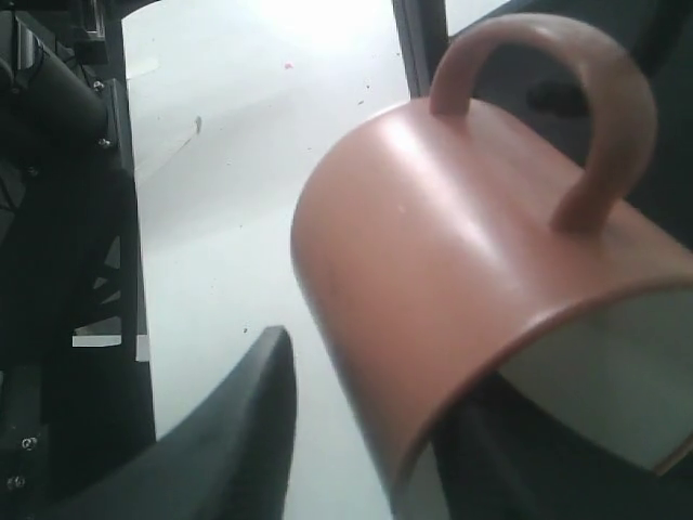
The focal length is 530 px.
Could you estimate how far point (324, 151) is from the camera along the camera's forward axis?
46.6 cm

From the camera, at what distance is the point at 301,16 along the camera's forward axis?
21.73 inches

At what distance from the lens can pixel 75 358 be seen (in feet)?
1.432

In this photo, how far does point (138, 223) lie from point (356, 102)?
0.730 ft

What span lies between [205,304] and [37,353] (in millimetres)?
147

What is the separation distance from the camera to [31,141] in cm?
45.3

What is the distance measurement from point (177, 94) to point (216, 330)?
258mm

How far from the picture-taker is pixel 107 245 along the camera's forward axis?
0.475 metres

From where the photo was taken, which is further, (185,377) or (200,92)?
(200,92)

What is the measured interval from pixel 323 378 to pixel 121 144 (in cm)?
29.4

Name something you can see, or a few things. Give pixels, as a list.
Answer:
- pink mug (433, 272)

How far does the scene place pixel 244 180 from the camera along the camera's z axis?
469mm

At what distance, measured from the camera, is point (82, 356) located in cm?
43.5

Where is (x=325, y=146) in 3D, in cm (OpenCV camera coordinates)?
(-1.7, -7.9, 46.8)

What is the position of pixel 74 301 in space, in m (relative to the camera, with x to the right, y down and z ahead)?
(-0.229, 0.055, 0.455)

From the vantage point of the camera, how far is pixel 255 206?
453mm
